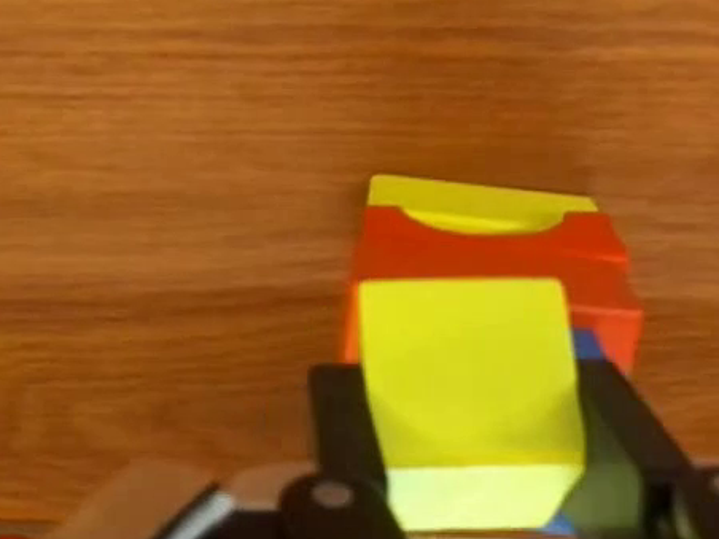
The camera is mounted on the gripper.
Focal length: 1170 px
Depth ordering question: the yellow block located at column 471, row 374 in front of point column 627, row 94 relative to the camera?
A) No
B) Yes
B

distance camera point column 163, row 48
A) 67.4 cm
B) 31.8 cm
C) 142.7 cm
B

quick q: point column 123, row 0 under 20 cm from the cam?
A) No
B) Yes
A

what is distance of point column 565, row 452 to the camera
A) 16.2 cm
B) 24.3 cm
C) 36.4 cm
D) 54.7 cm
A

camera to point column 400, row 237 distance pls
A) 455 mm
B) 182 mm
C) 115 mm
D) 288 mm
D

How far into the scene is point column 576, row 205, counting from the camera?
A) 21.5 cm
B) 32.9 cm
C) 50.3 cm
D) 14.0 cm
B

